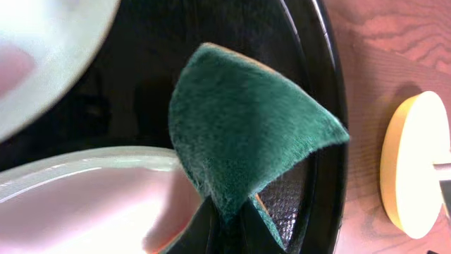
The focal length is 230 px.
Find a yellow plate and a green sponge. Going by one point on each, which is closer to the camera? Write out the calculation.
Yellow plate: pixel (416, 162), depth: about 30.6 cm
Green sponge: pixel (246, 134), depth: about 8.8 cm
Compare the depths: 8.8 < 30.6
Closer: green sponge
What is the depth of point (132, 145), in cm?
11.1
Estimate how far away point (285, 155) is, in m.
0.090
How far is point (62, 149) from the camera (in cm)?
9.1
